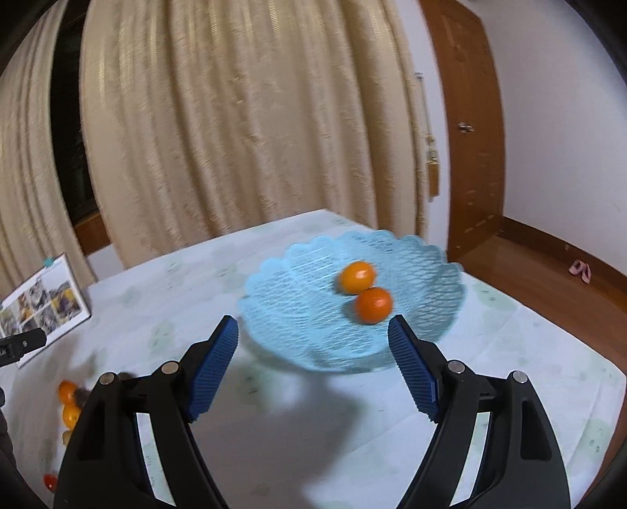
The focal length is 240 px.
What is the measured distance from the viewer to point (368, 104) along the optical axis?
2.474 feet

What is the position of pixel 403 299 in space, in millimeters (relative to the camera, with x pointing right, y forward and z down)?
(104, 254, 49)

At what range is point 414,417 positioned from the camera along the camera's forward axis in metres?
0.138

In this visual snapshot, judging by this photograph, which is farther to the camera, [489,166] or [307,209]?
[489,166]

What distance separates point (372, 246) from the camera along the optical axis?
30.6cm

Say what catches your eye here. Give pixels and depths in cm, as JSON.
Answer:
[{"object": "wooden door", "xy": [474, 157], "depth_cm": 128.1}, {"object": "light blue lattice basket", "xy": [298, 313], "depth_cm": 26.2}]

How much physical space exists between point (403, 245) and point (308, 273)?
12.4 cm

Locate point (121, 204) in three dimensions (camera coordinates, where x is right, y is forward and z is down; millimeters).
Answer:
(-568, 546, -157)

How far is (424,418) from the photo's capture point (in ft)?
0.441

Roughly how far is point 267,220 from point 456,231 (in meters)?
1.325

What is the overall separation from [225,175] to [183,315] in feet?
1.776

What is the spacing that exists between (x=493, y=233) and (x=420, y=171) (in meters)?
1.534

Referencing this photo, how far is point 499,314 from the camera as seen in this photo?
0.199 metres

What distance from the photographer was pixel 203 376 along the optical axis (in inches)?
2.86

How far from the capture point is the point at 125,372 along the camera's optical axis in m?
0.205

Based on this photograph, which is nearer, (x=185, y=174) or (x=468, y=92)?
(x=185, y=174)

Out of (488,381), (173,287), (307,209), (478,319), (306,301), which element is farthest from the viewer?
(307,209)

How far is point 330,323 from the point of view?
246mm
